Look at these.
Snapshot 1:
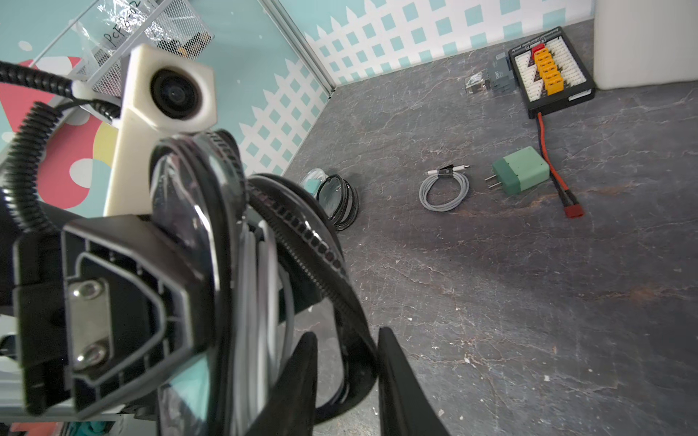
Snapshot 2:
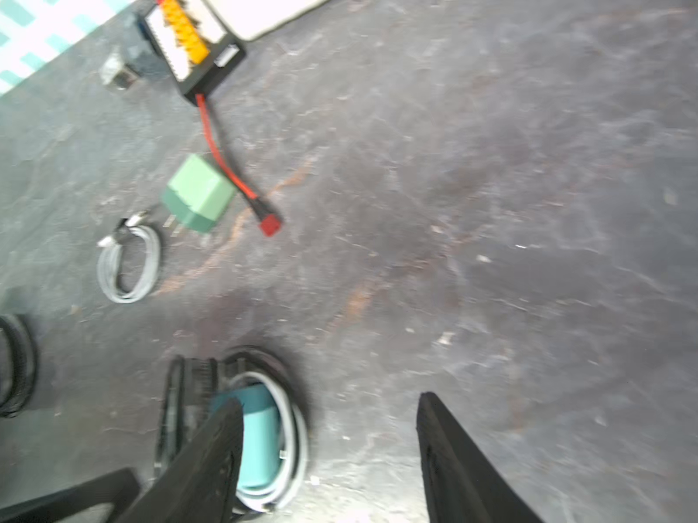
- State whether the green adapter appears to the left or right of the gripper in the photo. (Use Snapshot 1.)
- right
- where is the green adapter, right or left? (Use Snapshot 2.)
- left
